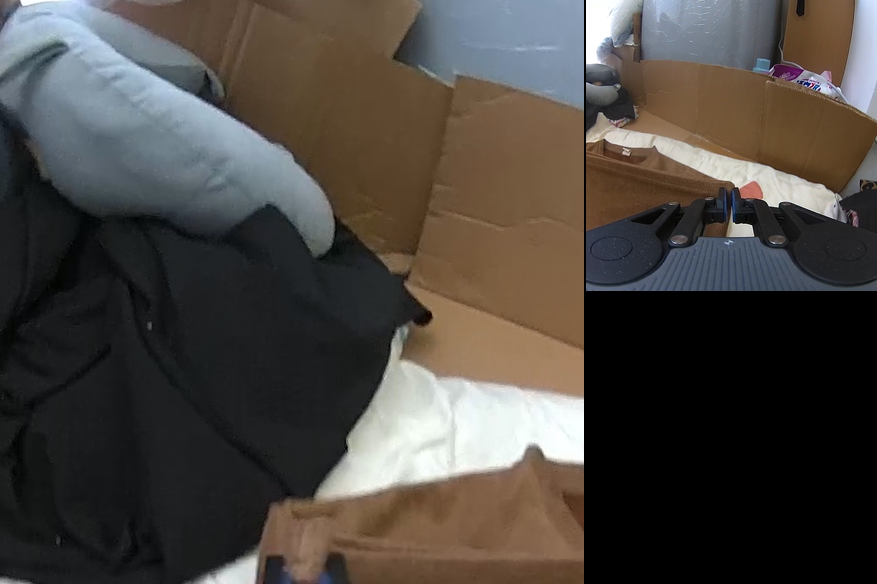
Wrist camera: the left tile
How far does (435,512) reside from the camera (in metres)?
0.321

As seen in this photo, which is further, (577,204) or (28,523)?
(577,204)

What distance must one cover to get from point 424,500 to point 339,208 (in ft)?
1.072

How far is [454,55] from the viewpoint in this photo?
0.523 meters

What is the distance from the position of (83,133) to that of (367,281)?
0.187 meters

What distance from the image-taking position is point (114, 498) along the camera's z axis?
28.7 cm

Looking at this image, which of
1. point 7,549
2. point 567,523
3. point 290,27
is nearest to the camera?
point 7,549

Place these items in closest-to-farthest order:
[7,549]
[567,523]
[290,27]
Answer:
[7,549], [567,523], [290,27]

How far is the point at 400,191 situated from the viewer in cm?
57.4

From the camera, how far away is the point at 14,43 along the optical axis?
0.344m

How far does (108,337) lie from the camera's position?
0.332 meters

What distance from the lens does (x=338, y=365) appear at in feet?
1.135

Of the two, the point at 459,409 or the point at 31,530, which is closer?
the point at 31,530

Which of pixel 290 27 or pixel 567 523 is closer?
pixel 567 523

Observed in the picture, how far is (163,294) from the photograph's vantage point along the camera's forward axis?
0.335 meters

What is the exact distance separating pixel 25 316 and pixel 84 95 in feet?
0.416

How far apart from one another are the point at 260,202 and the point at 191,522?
0.187 meters

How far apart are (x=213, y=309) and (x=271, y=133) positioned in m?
0.249

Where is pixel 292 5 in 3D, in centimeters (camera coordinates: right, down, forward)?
(0.0, -24.1, 49.4)

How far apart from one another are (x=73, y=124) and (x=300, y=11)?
0.245m

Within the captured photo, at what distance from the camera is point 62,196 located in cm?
37.0

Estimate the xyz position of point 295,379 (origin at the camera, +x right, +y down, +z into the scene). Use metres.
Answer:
(0.002, 0.046, 0.333)

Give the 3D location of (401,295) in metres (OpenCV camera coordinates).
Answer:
(0.065, 0.001, 0.380)
